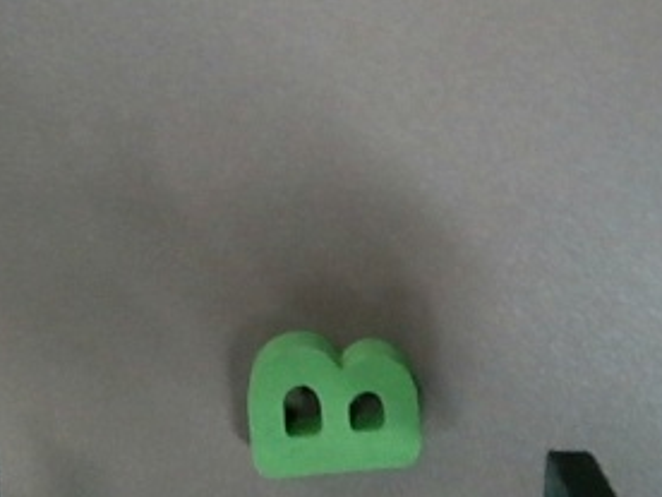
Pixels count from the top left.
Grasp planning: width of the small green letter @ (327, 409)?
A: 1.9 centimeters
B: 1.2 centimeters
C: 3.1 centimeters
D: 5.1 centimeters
C
